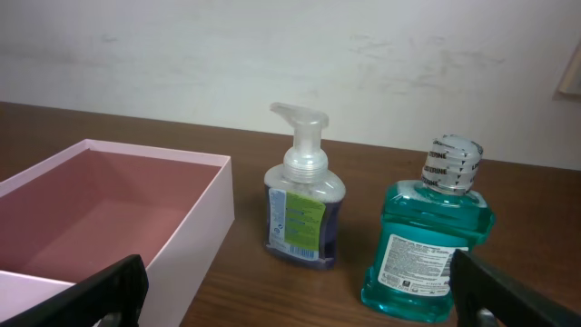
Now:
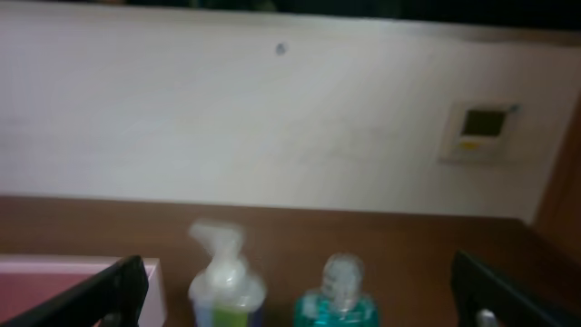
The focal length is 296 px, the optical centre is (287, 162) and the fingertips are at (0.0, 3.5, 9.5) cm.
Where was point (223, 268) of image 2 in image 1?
[304, 149]
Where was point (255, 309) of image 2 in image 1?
[335, 200]
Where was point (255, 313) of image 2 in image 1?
[333, 209]
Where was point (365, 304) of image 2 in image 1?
[477, 196]
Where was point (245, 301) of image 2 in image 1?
[326, 188]
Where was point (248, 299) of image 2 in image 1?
[329, 187]
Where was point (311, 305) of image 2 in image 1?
[408, 189]
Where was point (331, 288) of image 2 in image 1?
[437, 169]
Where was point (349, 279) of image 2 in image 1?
[464, 155]
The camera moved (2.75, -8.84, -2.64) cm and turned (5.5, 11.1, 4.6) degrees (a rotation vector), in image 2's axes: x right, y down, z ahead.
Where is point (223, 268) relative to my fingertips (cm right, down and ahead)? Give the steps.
Same point in image 1: (304, 149)
Lens distortion: small
Corrected for the turn = (304, 149) rotated by (-5.5, -11.1, -4.6) degrees = (246, 178)
Disparity in y = 178 - 268 = -90 px
Pixels from centre = 178 - 162 = 16 px
Depth = (focal length · move down - pixels from centre · move ahead) / disparity = (296 · (-8.84) - 16 · (-2.64)) / (-90) = (-2616.64 - (-42.24)) / (-90) = -2574.4 / (-90) = 28.6 cm
Right of the camera = (x - centre x) · depth / focal length = (223 - 287) · 28.6 / 296 = -6.2 cm
Down from the camera = (y - centre y) · depth / focal length = (268 - 162) · 28.6 / 296 = 10.2 cm
Offset = (right, down, depth) - fingertips = (-6.2, 10.2, 28.6) - (0.0, 3.5, 9.5) = (-6.2, 6.7, 19.1) cm
Between the fingers? no
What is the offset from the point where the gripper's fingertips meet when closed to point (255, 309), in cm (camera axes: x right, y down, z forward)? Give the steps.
Same point in image 1: (335, 200)
Lens distortion: small
Corrected for the turn = (335, 200) rotated by (-5.5, -11.1, -4.6) degrees = (282, 227)
Disparity in y = 227 - 309 = -82 px
Pixels from centre = 227 - 162 = 65 px
Depth = (focal length · move down - pixels from centre · move ahead) / disparity = (296 · (-8.84) - 65 · (-2.64)) / (-82) = (-2616.64 - (-171.6)) / (-82) = -2445.04 / (-82) = 29.8 cm
Right of the camera = (x - centre x) · depth / focal length = (255 - 287) · 29.8 / 296 = -3.2 cm
Down from the camera = (y - centre y) · depth / focal length = (309 - 162) · 29.8 / 296 = 14.8 cm
Offset = (right, down, depth) - fingertips = (-3.2, 14.8, 29.8) - (0.0, 3.5, 9.5) = (-3.2, 11.3, 20.3) cm
Between the fingers? no
